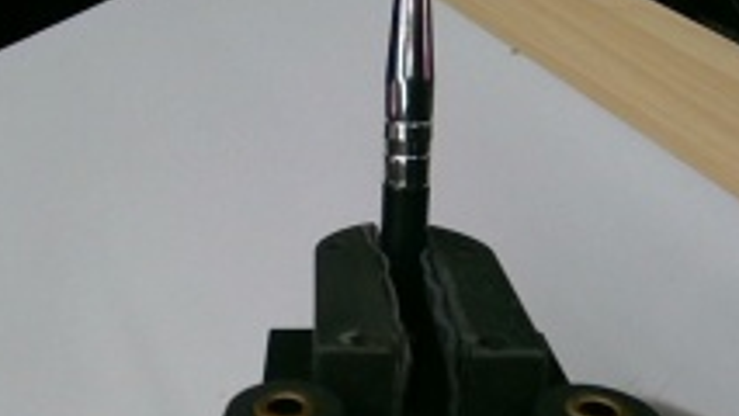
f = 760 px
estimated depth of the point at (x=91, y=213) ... 0.329 m
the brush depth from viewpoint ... 0.094 m
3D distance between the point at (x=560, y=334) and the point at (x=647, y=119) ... 0.142 m
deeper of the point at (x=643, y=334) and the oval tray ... not in frame
